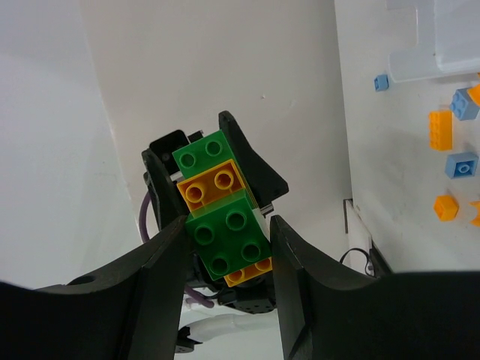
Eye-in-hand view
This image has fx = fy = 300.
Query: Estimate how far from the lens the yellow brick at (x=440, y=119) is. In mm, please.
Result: 233
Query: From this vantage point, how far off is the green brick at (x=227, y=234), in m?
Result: 0.134
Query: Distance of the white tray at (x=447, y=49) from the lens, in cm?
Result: 21.8
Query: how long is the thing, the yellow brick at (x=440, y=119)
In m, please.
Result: 0.032
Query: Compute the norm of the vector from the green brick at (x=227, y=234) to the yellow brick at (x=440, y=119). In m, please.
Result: 0.205
